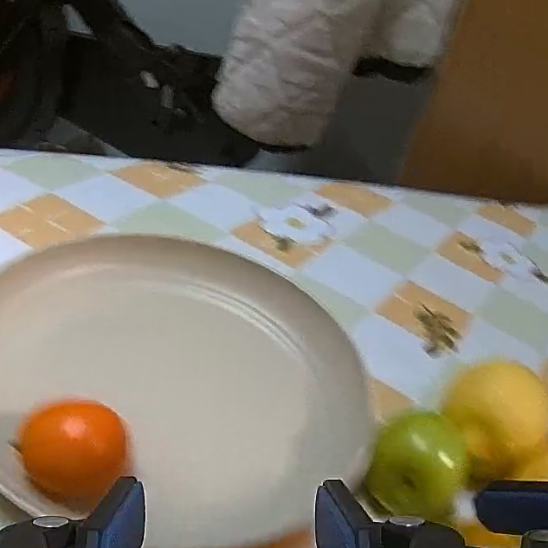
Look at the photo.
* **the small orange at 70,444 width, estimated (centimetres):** 4.3
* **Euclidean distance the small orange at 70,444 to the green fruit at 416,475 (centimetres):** 14.0
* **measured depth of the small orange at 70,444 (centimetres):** 23.3
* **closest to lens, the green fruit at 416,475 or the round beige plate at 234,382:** green fruit
